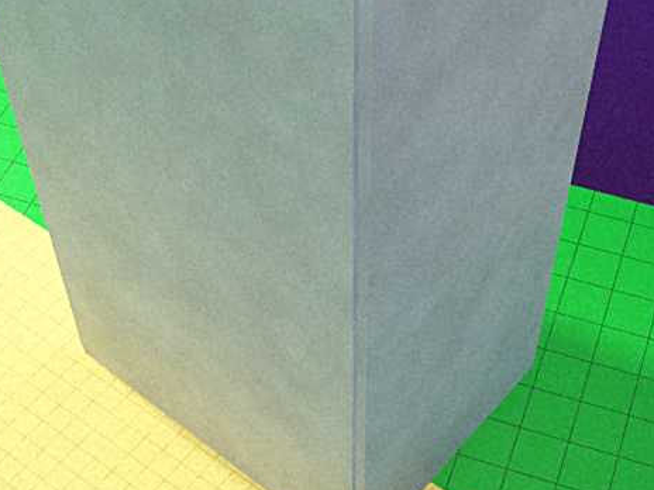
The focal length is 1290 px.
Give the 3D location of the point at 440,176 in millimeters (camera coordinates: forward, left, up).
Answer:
(691, -61, 37)

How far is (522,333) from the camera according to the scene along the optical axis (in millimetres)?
980

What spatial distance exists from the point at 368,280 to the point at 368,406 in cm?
13.0

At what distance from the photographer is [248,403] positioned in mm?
900

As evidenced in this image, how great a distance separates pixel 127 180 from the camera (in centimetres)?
80.2

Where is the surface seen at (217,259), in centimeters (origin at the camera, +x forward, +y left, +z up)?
(78.6, 6.6, -0.9)

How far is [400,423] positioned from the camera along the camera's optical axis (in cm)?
85.7

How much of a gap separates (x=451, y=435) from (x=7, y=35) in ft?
1.429

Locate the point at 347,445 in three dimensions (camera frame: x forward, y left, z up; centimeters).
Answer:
(83.2, -1.3, -13.0)

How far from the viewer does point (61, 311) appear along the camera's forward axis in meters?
1.098

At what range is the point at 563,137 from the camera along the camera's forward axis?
81.8 cm

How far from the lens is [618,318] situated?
3.568 ft

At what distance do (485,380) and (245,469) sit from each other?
0.644 feet

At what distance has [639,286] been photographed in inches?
43.65

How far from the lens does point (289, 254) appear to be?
719mm
